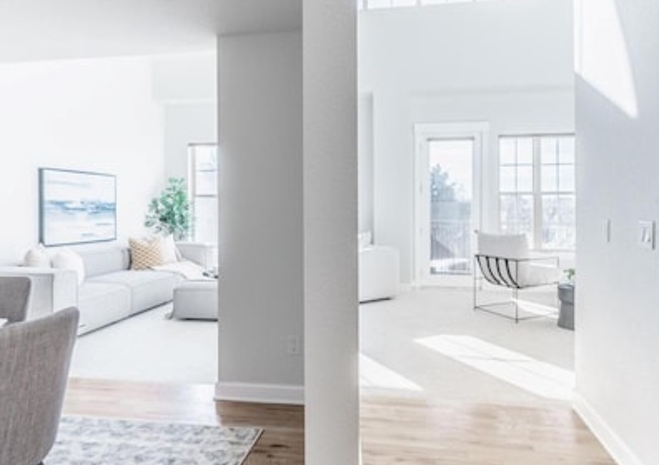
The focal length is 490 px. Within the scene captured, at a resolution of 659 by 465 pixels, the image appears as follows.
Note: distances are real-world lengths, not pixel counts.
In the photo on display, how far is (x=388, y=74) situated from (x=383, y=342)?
4440 millimetres

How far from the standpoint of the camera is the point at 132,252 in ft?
22.4

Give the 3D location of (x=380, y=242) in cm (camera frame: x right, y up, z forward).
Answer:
(79, -15, 740)

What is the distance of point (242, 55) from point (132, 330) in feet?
10.5

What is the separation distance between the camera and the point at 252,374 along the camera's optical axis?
3258mm

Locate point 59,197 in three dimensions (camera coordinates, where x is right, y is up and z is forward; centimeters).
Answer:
(-330, 43, 606)

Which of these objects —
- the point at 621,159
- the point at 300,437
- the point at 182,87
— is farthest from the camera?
the point at 182,87

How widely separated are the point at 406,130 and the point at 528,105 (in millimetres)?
1792

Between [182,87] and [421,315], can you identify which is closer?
[421,315]

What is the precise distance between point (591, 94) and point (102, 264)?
5.72 metres

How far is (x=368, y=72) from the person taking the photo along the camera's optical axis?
733 centimetres

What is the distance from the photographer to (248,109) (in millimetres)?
3216

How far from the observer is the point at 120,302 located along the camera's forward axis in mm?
5390

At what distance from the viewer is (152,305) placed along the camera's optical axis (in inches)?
241

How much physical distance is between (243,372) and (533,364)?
2228mm

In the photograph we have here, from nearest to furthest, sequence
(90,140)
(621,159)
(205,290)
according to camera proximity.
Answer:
(621,159) → (205,290) → (90,140)

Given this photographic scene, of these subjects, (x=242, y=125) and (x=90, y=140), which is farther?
(x=90, y=140)

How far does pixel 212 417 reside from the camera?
2.95 metres

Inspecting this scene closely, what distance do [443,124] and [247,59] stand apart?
4658mm

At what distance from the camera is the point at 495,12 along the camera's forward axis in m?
6.92

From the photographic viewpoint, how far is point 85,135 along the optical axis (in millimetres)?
6673

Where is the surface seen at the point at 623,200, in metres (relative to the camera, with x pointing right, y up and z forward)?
(1.36, 0.15, 2.20)

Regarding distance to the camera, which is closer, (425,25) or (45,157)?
(45,157)
